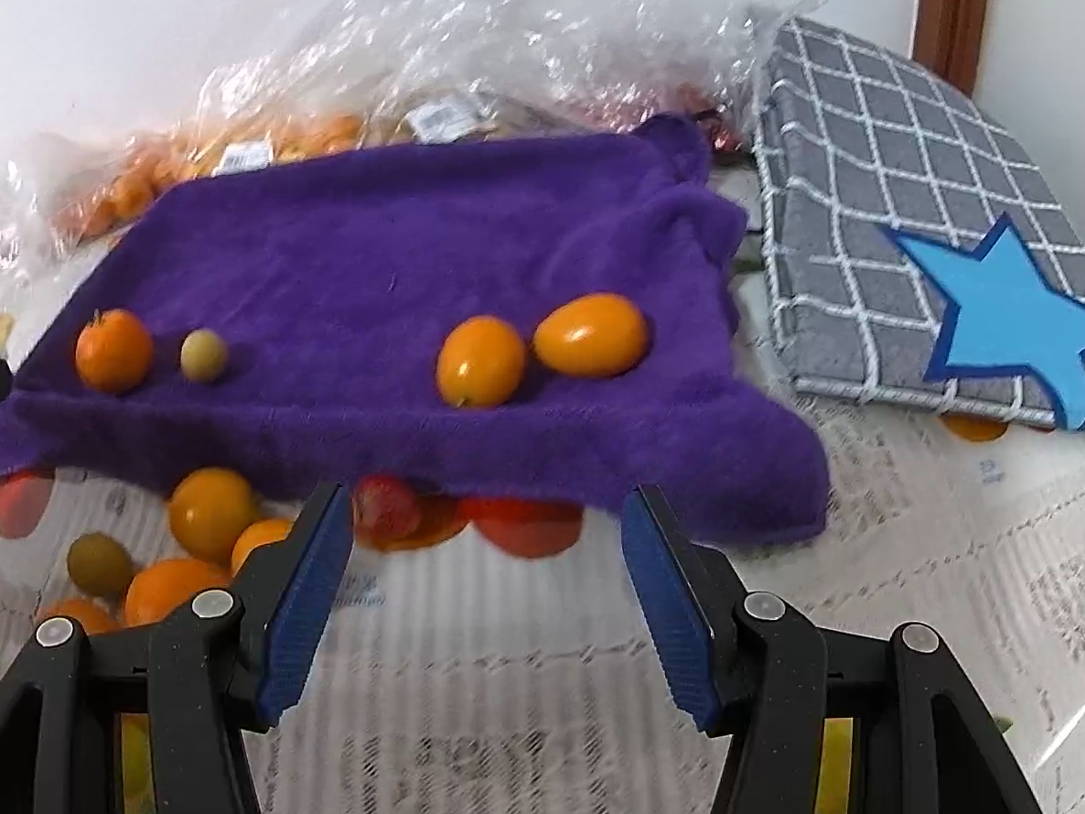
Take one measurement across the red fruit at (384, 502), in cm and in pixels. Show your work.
Actual size ≈ 2.2 cm
Endpoints: (382, 474), (389, 540)
Size in the image = √((389 − 382)² + (540 − 474)²) = 66 px
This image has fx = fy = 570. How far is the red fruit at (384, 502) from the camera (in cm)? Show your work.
Distance from the camera = focal length × actual size ÷ size in the image = 570 × 2.2 ÷ 66 = 19.0 cm
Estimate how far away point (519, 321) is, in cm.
24.9
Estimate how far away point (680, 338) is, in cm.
19.9
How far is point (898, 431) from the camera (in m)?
0.181
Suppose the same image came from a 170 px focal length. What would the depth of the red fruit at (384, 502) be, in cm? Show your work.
Distance from the camera = focal length × actual size ÷ size in the image = 170 × 2.2 ÷ 66 = 5.7 cm
